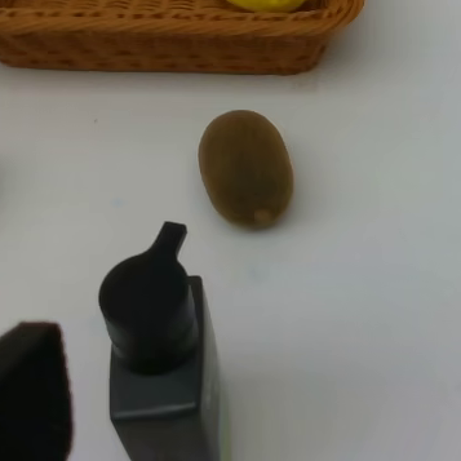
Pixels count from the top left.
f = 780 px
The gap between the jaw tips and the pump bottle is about 17.3 cm.
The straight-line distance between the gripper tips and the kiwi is 33.1 cm.
